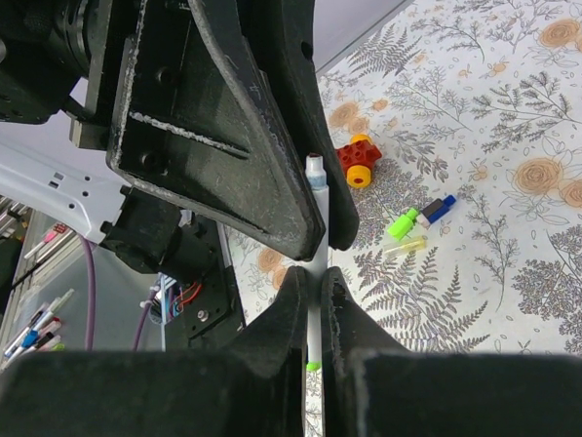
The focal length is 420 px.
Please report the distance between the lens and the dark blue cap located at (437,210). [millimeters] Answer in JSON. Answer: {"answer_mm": 397}
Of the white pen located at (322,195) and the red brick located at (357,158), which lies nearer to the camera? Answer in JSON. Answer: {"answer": "white pen"}
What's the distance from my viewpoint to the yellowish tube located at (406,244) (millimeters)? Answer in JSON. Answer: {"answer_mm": 411}
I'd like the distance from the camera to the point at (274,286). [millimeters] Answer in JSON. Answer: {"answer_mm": 491}
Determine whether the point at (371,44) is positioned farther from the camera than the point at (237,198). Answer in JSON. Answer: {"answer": true}
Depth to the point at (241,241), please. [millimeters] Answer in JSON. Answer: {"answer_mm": 569}
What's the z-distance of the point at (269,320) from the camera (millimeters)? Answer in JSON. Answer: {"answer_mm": 95}
